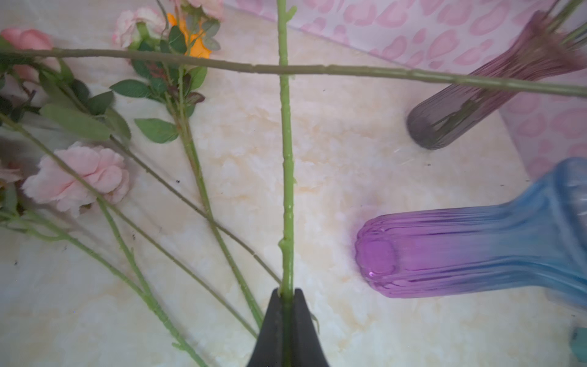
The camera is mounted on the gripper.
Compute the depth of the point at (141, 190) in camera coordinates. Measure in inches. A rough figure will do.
10 inches

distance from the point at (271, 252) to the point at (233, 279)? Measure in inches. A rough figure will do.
2 inches

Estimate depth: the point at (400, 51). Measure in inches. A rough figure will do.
21 inches

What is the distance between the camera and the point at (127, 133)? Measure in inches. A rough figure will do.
10 inches

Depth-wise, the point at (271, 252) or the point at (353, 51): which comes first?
The point at (271, 252)

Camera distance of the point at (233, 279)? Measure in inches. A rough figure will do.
10 inches

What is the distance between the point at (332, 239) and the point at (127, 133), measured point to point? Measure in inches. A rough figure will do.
12 inches

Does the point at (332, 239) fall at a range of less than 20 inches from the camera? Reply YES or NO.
YES

